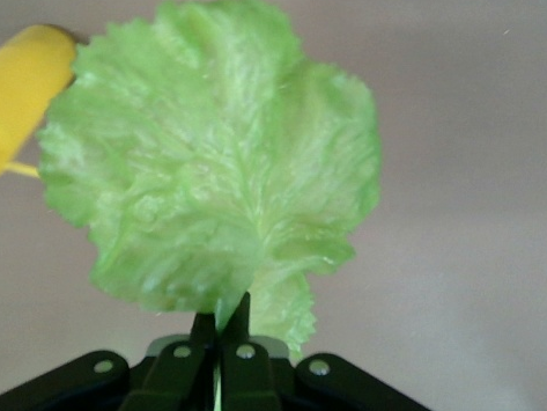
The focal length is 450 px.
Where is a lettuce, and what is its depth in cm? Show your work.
Location: (214, 154)
Endpoints: (145, 307), (277, 10)
Size in pixels = sqrt((277 - 145)^2 + (307 - 10)^2) = 325 px
Physical size: about 10.2 cm
Depth = focal length * physical size / size in pixels = 450 * 10.2 / 325 = 14.1 cm
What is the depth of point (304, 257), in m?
0.147
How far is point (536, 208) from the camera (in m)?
0.455
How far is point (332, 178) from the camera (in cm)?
14.5
